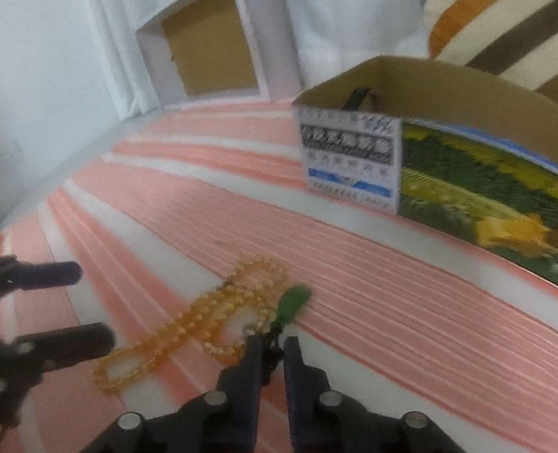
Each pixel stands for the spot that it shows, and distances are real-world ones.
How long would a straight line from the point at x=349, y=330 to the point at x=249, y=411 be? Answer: Roughly 8.5 cm.
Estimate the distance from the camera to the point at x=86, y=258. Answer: It's about 24.7 cm away.
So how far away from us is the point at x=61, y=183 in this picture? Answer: Looks like 52.8 cm.
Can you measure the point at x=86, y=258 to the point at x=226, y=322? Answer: Looks like 20.0 cm.
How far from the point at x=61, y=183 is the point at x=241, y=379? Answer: Close to 70.4 cm.
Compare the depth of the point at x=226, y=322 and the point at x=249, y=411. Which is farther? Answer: Looks like the point at x=226, y=322.
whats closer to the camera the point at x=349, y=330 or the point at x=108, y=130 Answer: Closer: the point at x=349, y=330
